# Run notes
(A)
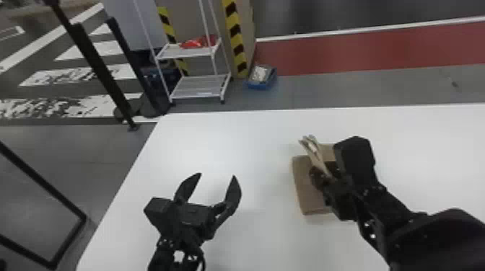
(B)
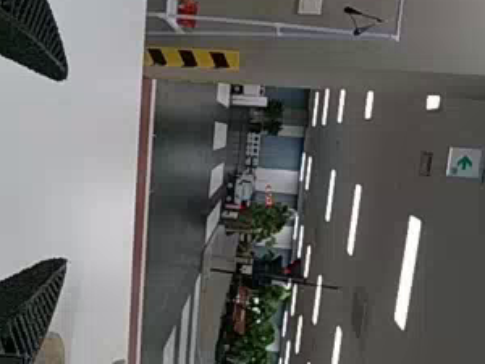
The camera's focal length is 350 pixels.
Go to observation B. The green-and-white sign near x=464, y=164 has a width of 0.23 meters.
